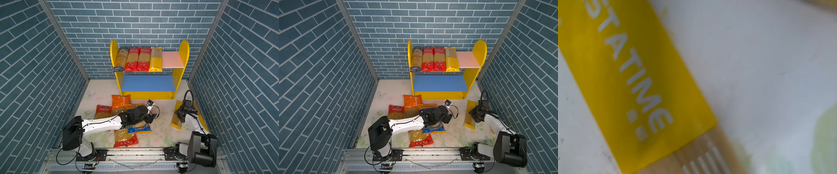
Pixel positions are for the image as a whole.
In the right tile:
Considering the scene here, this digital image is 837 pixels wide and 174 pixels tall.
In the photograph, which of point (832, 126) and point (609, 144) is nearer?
point (832, 126)

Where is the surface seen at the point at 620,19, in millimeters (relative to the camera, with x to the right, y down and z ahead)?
(-63, -51, 138)

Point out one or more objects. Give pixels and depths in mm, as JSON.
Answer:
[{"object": "yellow PASTATIME pack", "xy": [630, 80], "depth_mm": 136}]

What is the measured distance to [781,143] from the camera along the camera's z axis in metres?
0.121

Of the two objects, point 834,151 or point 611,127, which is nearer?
point 834,151

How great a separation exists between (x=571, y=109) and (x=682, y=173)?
12.2cm

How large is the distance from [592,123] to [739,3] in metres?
0.150

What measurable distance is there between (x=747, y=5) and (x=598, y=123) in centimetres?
14.7

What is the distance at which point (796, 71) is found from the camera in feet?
0.395

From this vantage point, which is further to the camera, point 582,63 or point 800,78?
point 582,63

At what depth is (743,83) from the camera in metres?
0.125

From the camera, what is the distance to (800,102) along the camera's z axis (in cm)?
12.0

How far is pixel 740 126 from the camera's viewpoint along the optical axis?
0.124 metres

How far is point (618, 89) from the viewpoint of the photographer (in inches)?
5.43

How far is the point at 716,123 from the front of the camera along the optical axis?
4.98 inches

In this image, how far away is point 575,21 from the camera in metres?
0.145

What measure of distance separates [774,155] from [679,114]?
7.0cm

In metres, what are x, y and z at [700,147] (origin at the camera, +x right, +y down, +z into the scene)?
(0.002, 0.043, 0.128)
